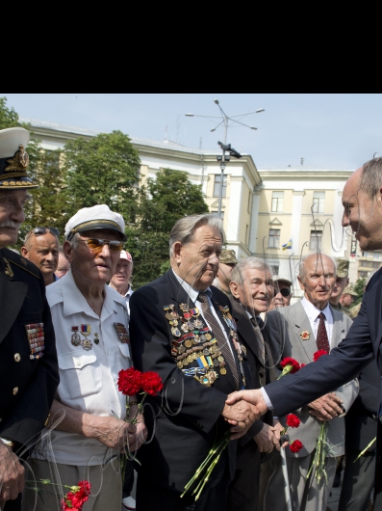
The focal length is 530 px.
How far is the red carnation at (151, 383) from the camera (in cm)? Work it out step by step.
Edge pixels: (152, 371), (152, 396)
Physical size: about 12.6 cm
Size in pixels = 396 - 371 = 25 px
Distance = focal length * physical size / size in pixels = 530 * 12.6 / 25 = 267.1 cm
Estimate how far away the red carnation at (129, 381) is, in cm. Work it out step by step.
Edge pixels: (130, 367), (130, 396)
Physical size: about 14.6 cm
Size in pixels = 396 - 367 = 29 px
Distance = focal length * physical size / size in pixels = 530 * 14.6 / 29 = 266.8 cm
